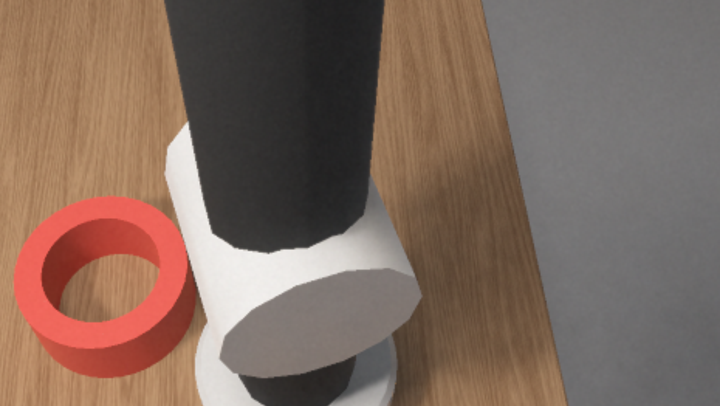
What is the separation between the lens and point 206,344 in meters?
0.563

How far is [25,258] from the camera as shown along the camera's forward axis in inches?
22.72

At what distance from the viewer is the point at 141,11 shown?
29.99 inches

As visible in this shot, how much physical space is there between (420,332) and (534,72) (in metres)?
1.372

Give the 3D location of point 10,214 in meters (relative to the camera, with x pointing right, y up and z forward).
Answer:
(-0.254, -0.008, 0.650)

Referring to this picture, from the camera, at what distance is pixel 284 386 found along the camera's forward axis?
1.656 ft

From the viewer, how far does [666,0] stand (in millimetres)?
2019

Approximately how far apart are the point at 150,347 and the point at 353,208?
0.823 feet

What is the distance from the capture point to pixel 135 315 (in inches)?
21.98

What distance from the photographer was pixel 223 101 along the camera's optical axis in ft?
0.985

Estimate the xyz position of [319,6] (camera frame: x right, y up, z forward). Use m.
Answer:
(-0.012, 0.056, 0.265)

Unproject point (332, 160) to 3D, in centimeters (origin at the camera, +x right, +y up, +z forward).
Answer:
(-1.0, 1.5, 33.3)

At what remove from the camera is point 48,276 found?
1.927ft

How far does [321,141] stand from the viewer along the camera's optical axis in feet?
1.048
